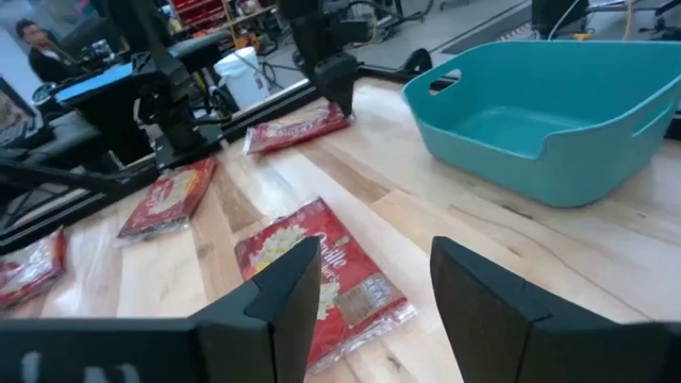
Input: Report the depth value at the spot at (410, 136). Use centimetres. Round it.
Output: 44 centimetres
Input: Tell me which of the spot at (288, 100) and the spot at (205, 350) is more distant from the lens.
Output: The spot at (288, 100)
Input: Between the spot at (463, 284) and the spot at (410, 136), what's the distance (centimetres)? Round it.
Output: 37 centimetres
